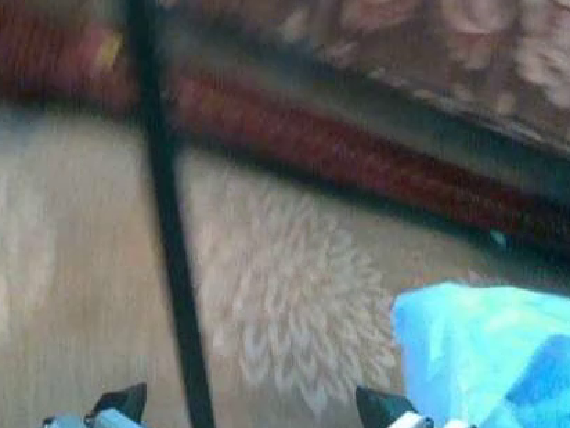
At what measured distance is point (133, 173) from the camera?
0.794 m

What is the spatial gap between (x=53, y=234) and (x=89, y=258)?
0.060 m

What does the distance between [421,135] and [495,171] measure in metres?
0.209

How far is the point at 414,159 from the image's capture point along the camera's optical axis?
96.8 centimetres

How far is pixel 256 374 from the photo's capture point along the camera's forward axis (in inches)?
24.93

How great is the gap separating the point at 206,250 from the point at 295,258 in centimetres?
17.8

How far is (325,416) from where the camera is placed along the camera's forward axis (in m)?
0.642

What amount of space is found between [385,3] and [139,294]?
1.636 ft

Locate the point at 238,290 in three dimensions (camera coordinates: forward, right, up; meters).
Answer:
(0.726, -0.076, -0.093)

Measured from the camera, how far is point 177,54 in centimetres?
77.0

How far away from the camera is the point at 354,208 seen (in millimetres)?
1065

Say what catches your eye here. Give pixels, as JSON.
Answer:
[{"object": "garbage bag", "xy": [536, 391]}]

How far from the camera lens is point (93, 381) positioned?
510 mm

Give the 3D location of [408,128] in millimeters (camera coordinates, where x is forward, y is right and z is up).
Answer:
(936, 241, 126)

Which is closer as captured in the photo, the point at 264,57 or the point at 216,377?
the point at 216,377

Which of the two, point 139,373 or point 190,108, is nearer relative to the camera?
point 139,373

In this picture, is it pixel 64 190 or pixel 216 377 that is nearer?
pixel 216 377

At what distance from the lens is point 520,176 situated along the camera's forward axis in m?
1.066
